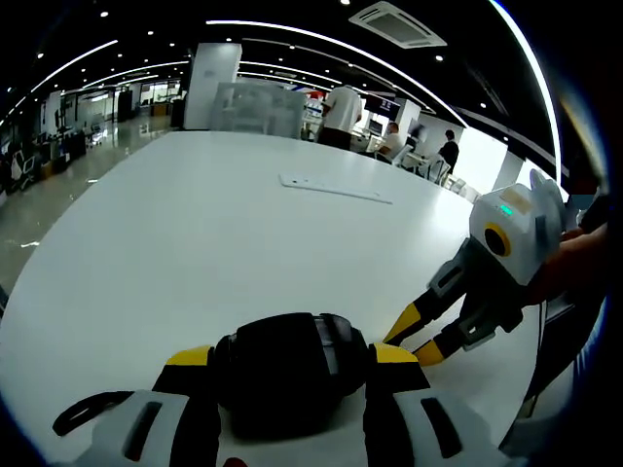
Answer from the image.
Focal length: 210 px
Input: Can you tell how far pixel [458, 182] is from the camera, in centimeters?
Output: approximately 395.1 centimeters
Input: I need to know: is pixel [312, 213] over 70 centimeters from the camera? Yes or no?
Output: no
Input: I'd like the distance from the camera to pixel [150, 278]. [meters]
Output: approximately 0.169 meters
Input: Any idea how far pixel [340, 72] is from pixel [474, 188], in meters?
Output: approximately 5.003 meters
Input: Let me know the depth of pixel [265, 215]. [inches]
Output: approximately 12.0 inches
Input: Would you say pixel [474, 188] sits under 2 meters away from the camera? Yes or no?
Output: no
